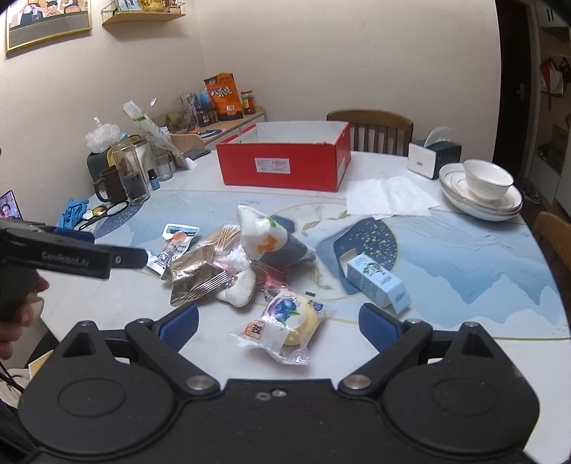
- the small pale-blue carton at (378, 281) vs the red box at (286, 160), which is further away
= red box
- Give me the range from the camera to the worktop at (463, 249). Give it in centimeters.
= 36.2
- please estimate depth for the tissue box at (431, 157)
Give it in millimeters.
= 530
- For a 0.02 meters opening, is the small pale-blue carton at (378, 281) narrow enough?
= No
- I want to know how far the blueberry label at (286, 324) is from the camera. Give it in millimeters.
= 251
